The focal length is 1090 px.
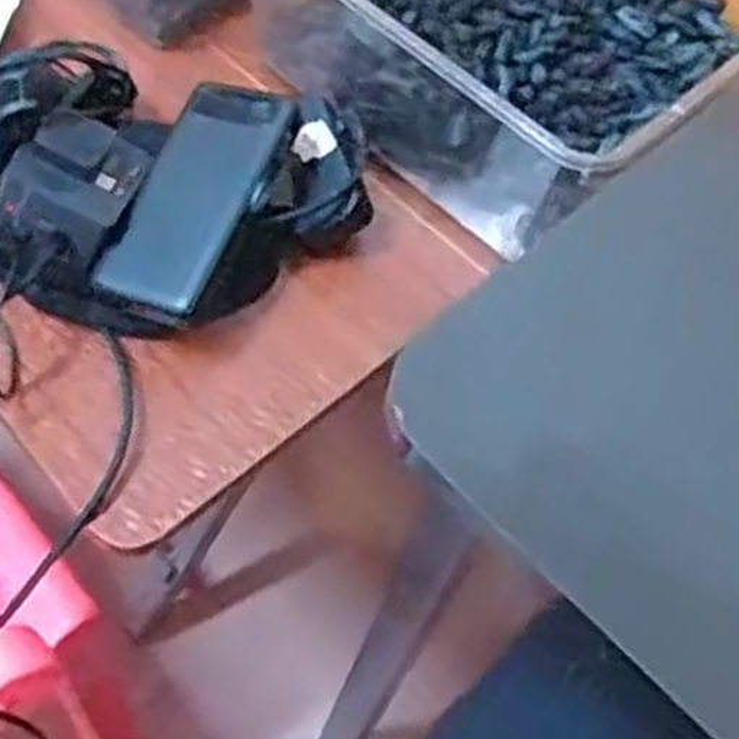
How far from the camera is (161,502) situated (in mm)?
602

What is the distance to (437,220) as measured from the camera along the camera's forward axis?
724 mm

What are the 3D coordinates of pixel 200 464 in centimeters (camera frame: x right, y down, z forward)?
(-9.5, 5.3, 61.4)

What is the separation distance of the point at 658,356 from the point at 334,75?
0.353m

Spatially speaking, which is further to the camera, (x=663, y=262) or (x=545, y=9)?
(x=545, y=9)

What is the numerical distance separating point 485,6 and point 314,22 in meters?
0.122

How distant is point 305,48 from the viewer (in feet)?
2.397

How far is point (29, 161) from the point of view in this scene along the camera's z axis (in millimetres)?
607

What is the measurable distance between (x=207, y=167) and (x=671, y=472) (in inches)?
12.75

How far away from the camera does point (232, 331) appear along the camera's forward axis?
654 mm

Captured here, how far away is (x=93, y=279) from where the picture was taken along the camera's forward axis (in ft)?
1.991

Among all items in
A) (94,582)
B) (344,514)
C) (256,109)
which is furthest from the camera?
(344,514)

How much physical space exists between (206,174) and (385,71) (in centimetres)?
16.5

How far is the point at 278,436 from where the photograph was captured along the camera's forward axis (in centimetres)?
63.5

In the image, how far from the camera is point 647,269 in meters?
0.465

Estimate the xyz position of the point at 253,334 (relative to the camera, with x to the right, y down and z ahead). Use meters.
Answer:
(-0.070, -0.021, 0.656)

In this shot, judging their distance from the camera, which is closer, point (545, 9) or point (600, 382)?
point (600, 382)

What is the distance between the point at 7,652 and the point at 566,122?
471 mm

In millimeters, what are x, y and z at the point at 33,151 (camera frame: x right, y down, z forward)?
(-196, -127, 608)

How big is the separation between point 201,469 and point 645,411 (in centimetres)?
26.0

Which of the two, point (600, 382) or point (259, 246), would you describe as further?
point (259, 246)

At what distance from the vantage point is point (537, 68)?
2.417 ft

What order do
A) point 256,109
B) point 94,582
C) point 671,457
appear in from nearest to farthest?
point 671,457
point 256,109
point 94,582
